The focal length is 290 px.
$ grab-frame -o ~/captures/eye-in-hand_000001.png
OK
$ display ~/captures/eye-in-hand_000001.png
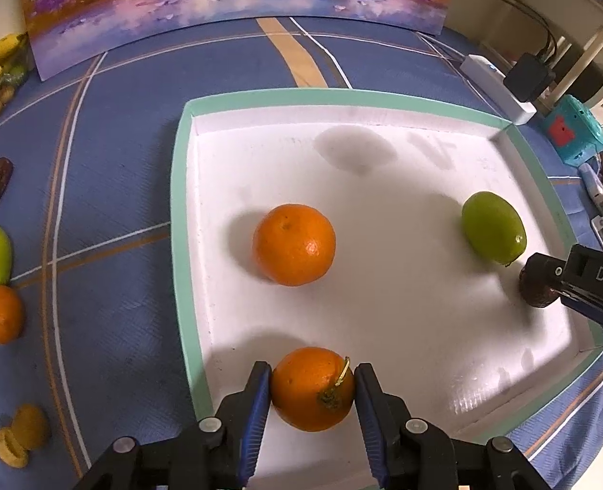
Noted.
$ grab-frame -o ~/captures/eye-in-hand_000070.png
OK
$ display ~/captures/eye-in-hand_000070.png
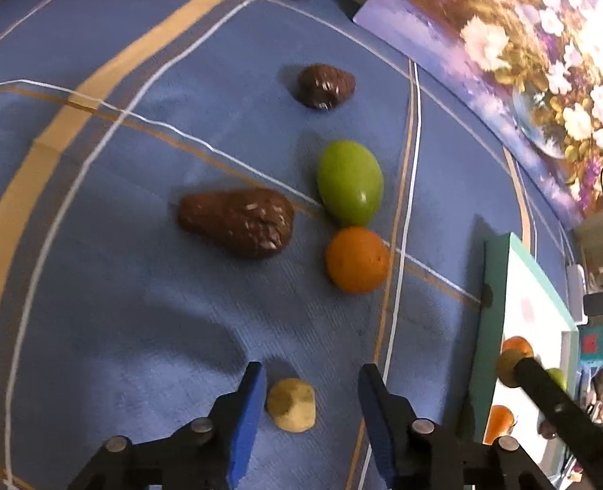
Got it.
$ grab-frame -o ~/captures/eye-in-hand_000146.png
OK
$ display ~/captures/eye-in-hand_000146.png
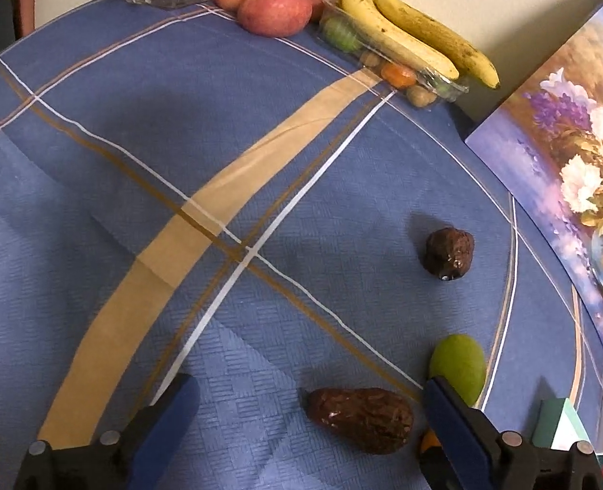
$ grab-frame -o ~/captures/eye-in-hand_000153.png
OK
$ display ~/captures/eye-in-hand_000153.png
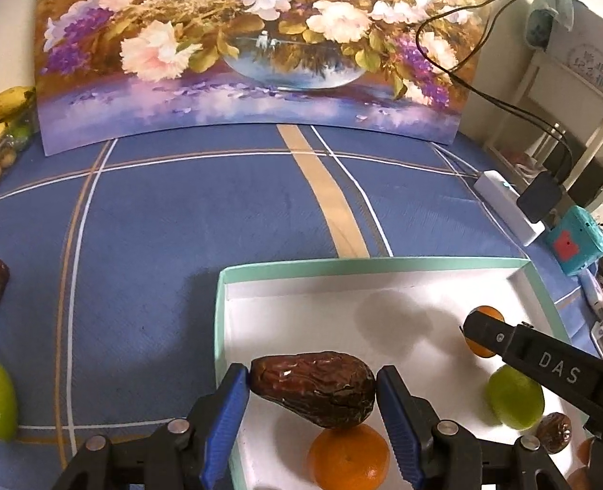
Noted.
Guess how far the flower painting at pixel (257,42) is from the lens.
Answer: roughly 0.26 m
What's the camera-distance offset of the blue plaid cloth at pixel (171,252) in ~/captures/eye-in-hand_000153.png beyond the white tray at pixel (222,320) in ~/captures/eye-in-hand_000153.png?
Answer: roughly 0.05 m
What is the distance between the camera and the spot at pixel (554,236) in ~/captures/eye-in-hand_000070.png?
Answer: roughly 0.38 m
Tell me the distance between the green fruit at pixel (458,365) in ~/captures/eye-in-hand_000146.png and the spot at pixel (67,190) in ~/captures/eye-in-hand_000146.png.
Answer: roughly 0.24 m
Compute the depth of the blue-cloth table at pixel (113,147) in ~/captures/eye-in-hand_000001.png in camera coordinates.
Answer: roughly 0.17 m
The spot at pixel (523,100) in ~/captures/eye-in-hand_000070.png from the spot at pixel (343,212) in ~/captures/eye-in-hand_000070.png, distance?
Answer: roughly 0.38 m
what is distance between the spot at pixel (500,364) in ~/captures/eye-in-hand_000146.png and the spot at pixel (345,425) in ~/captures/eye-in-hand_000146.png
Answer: roughly 0.16 m
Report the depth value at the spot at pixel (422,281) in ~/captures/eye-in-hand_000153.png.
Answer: roughly 0.20 m
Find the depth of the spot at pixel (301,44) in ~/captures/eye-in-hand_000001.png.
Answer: roughly 0.25 m
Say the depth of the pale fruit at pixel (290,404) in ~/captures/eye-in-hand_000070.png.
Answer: roughly 0.11 m
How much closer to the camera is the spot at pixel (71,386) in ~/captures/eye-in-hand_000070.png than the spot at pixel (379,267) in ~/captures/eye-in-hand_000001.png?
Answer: 0.07 m
